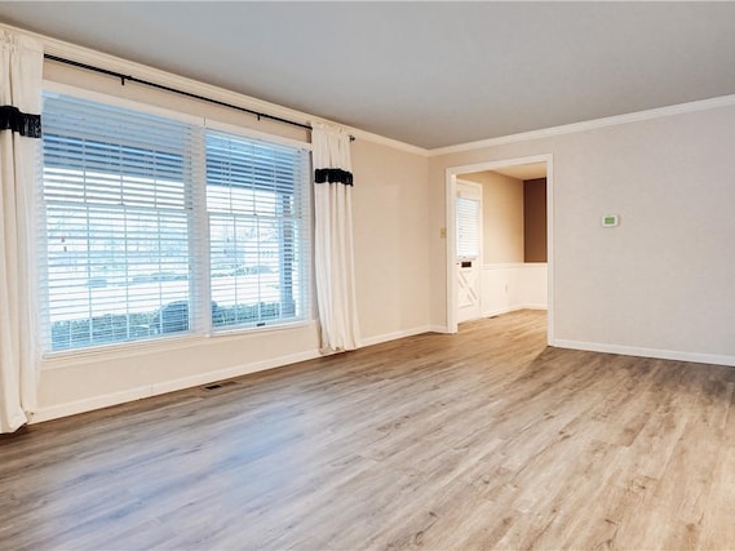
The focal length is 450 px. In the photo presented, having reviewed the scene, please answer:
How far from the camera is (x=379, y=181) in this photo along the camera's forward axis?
18.1 ft

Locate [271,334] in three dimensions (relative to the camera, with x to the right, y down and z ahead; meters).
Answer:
(-0.92, 0.58, 4.43)

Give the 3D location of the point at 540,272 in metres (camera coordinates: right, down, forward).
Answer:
(3.30, -0.05, 8.47)

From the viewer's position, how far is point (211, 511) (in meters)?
1.94

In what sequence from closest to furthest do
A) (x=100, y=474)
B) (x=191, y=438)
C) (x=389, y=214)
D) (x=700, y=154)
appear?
(x=100, y=474), (x=191, y=438), (x=700, y=154), (x=389, y=214)

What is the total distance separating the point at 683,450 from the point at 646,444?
176 mm

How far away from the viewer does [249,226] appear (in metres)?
4.23

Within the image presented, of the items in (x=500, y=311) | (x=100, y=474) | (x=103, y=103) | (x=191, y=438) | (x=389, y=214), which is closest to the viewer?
(x=100, y=474)

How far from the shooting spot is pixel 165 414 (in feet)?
10.4

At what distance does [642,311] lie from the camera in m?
4.57

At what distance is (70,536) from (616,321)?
4861 millimetres

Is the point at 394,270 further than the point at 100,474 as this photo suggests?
Yes

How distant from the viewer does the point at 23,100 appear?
114 inches

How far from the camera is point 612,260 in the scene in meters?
4.75

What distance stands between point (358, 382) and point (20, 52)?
325cm

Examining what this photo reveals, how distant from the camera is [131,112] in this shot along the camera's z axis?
11.4 feet

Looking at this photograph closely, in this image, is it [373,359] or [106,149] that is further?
[373,359]

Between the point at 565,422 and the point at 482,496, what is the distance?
1129mm

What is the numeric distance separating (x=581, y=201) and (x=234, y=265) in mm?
3750

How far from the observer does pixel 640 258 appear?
15.0 ft

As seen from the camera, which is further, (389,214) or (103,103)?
(389,214)

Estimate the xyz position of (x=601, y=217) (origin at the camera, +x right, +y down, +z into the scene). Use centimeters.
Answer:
(255, -63, 481)

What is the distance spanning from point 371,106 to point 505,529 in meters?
3.73
